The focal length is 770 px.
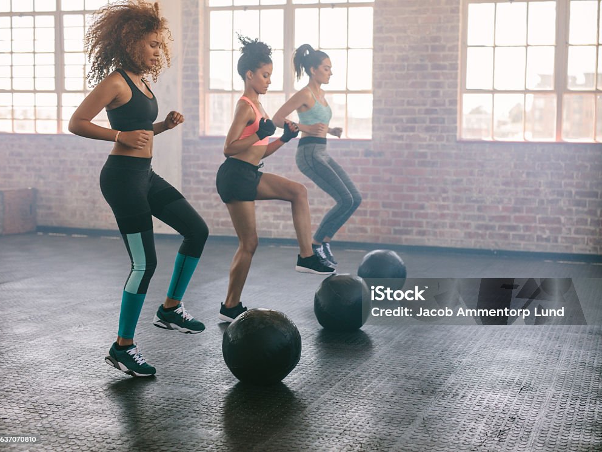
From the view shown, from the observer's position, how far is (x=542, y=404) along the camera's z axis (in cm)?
332

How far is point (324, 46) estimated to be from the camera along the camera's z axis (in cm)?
909

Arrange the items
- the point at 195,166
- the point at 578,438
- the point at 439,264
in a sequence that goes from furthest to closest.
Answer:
1. the point at 195,166
2. the point at 439,264
3. the point at 578,438

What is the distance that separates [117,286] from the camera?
640 centimetres

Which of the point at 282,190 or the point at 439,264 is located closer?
the point at 282,190

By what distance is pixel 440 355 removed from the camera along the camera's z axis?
420cm

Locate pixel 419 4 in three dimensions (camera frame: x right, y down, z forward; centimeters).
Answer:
(132, -247, 857)

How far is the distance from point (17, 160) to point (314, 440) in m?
8.65

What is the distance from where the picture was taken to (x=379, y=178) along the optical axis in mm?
8882

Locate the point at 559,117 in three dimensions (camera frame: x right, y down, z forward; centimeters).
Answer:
(278, -117, 827)

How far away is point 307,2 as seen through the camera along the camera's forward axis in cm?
914

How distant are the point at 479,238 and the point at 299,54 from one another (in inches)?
125

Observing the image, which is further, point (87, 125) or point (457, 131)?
point (457, 131)

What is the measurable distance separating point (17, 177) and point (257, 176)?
6600mm

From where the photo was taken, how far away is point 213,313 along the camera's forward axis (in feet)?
17.2

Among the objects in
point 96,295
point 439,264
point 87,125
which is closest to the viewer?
point 87,125

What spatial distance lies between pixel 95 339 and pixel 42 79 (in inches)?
268

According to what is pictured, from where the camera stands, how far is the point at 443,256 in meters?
8.35

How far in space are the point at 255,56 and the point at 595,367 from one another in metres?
2.70

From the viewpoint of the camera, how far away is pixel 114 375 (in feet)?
12.3

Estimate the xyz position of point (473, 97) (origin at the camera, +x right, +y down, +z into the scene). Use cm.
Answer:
(193, -143, 858)

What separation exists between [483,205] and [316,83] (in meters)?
2.83

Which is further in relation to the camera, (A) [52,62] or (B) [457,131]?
(A) [52,62]
